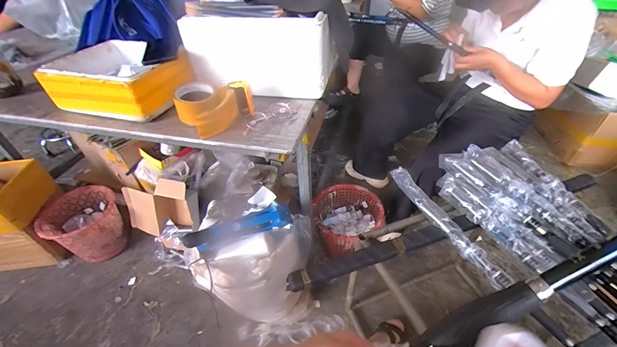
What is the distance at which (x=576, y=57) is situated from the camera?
2.716ft

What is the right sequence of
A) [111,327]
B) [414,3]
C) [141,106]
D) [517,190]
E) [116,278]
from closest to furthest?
[141,106]
[517,190]
[111,327]
[116,278]
[414,3]

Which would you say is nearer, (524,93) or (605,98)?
(524,93)

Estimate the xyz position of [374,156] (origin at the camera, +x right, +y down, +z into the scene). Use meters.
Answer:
(0.333, -0.084, 1.432)

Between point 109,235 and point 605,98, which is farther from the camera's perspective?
point 605,98

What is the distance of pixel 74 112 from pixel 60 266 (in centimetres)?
95.6

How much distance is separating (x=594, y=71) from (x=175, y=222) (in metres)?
2.216

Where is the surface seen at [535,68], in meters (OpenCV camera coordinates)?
(0.705, -0.326, 0.880)

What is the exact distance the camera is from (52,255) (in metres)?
1.202

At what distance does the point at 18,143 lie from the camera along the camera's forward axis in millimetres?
1839

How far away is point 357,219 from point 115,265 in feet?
3.518

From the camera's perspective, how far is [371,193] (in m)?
1.169

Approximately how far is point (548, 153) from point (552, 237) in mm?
1339

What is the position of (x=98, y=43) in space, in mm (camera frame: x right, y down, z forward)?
(-522, -324, 705)

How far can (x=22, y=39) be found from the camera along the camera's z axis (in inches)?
38.74

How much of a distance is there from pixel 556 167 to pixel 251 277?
1.824 metres

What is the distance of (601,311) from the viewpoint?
1.838 feet

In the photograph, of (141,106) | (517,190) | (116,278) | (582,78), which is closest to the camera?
(141,106)

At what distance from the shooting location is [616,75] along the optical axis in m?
1.457

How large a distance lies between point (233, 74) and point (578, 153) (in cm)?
181.9

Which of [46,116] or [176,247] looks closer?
[46,116]

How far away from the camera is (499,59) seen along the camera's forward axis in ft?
2.849

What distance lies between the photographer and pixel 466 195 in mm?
774
